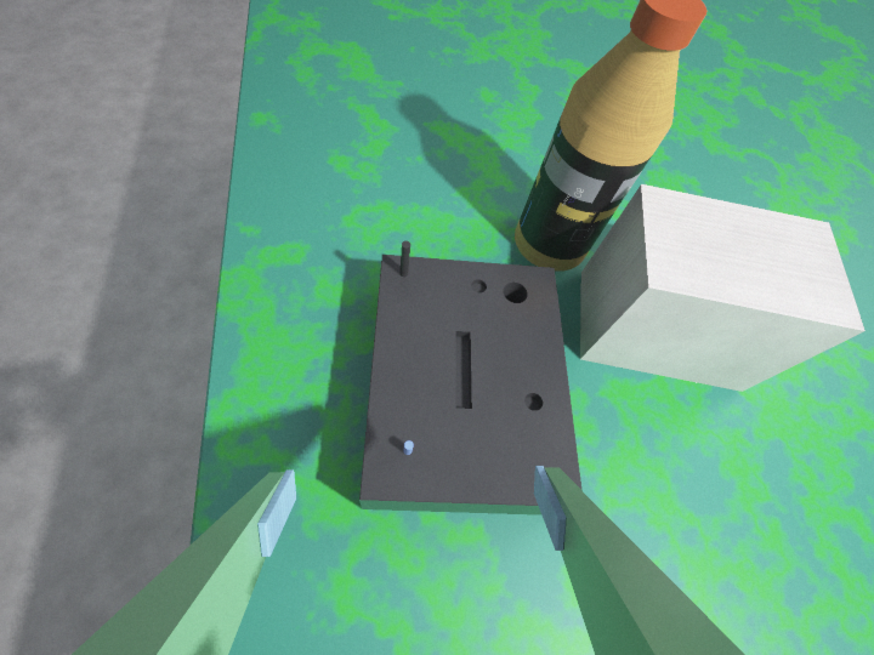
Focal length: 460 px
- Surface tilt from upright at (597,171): 0°
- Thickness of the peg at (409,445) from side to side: 0.4 cm
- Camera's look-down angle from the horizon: 61°
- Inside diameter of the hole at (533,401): 1.0 cm
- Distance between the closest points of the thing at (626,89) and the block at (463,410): 2.9 cm
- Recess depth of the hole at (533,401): 0.7 cm
